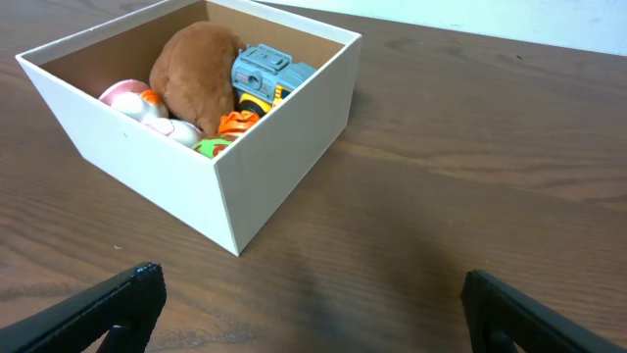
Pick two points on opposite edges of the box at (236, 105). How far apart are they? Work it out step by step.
Physical span ≈ 21.2 cm
Edge pixels: (106, 22), (318, 158)
Span in pixels = √((318 - 106)² + (158 - 22)²) = 252 px
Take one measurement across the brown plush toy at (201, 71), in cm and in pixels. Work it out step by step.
Physical span ≈ 6.9 cm
Edge pixels: (164, 48), (233, 91)
Span in pixels = √((233 - 164)² + (91 - 48)²) = 81 px
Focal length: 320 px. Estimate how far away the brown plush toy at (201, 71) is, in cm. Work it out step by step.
Depth = focal length · physical span / span in pixels = 320 · 6.9 / 81 = 27.3 cm
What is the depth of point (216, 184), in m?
0.18
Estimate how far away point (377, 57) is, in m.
0.45
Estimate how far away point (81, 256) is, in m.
0.23
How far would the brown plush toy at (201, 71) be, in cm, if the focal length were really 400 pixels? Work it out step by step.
Depth = focal length · physical span / span in pixels = 400 · 6.9 / 81 = 34.1 cm
